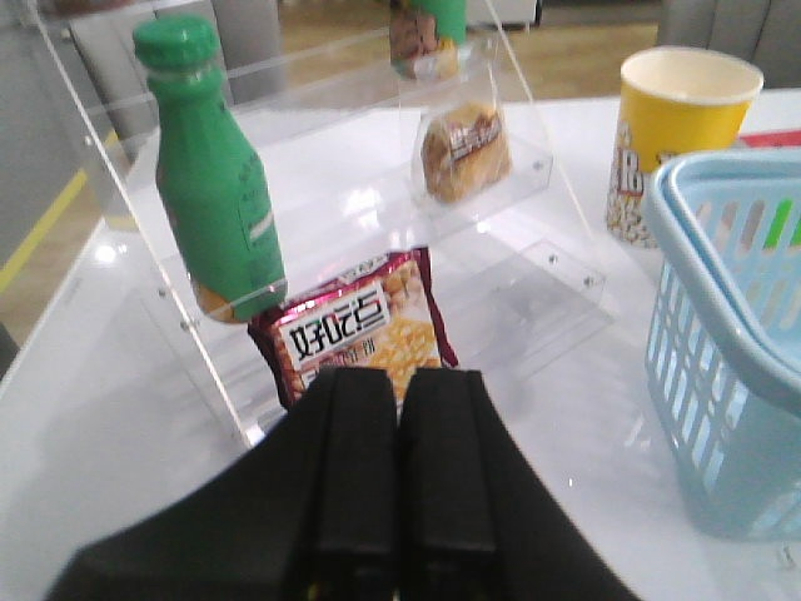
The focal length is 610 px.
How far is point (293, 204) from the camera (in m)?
0.735
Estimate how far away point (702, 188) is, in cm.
43.1
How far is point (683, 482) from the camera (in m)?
0.439
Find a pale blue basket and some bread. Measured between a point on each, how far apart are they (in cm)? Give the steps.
Pale blue basket: pixel (721, 212), depth ≈ 44.3 cm
Bread: pixel (466, 144), depth ≈ 49.3 cm
Gap in the image plane ≈ 18.7 cm
Depth gap = 49.3 - 44.3 = 5.0 cm
Total distance = sqrt(gap in the image plane^2 + depth gap^2) = sqrt(18.7^2 + 5.0^2) = 19.4 cm
